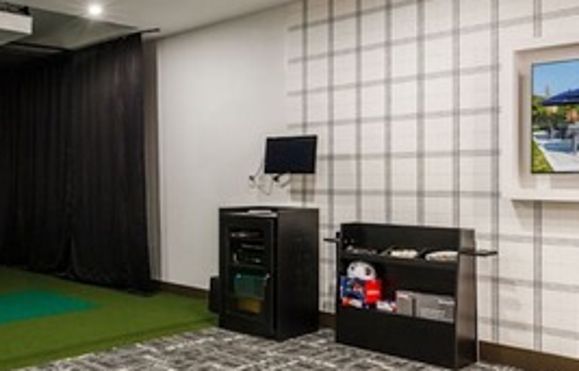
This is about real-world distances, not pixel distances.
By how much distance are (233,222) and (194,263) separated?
1397 millimetres

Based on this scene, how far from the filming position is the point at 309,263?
17.1ft

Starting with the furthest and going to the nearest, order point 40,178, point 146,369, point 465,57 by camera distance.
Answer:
1. point 40,178
2. point 465,57
3. point 146,369

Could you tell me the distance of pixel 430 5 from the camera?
486 cm

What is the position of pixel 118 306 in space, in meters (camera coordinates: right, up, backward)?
(-1.60, -1.13, -5.77)

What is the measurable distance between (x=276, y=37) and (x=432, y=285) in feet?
8.20

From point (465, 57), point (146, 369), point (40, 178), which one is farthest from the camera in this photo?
point (40, 178)

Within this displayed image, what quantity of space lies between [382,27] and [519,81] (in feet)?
3.54

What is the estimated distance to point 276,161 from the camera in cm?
541

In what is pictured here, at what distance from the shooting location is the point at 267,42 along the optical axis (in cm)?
580

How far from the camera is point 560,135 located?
438 centimetres

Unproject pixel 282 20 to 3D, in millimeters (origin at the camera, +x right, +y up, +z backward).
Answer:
(-93, 1436, -5683)

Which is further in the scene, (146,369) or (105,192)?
(105,192)

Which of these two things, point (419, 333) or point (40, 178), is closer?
point (419, 333)

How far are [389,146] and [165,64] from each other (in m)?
2.74

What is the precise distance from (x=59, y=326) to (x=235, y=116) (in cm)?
249

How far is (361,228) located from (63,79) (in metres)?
4.19

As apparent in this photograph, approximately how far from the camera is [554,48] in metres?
4.40

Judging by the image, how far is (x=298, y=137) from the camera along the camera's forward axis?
17.7ft

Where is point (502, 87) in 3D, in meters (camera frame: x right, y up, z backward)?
(1.30, 0.63, -4.53)

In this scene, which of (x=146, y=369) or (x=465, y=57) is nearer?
(x=146, y=369)

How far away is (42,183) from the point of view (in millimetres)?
7641

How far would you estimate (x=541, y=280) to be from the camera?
4.50 metres
